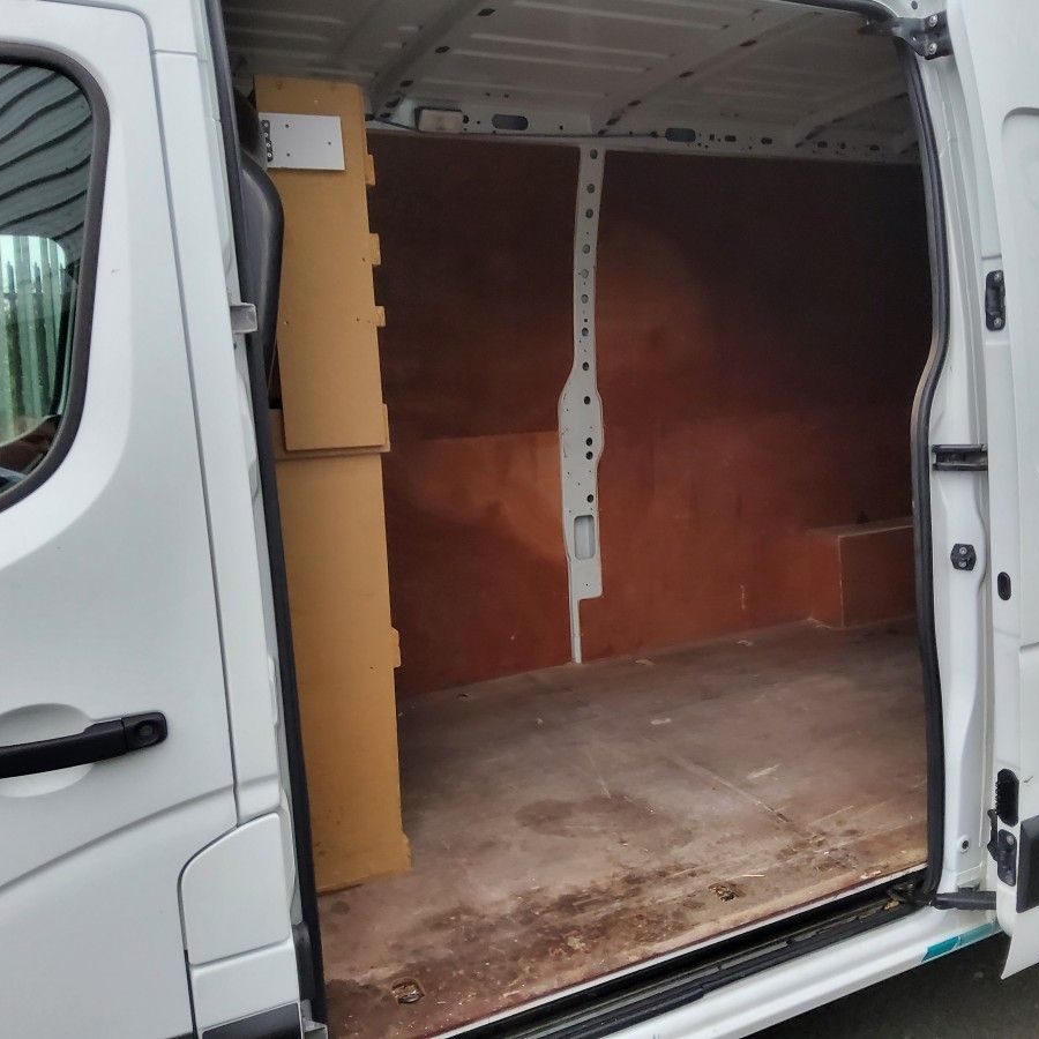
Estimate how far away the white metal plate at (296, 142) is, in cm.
196.0
